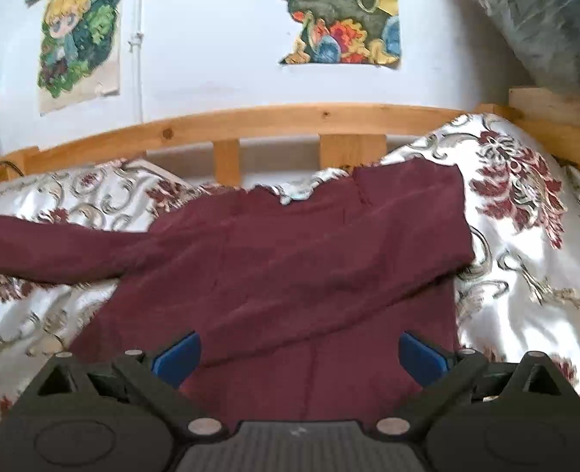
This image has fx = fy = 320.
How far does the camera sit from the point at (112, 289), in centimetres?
About 33.2 cm.
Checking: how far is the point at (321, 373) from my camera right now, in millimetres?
It's about 215 mm away.
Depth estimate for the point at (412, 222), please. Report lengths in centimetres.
Around 30.5 cm.
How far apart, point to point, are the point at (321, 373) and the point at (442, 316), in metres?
roughly 0.114 m
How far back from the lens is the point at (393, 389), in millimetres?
188 mm from the camera.
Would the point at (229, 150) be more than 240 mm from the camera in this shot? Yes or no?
yes
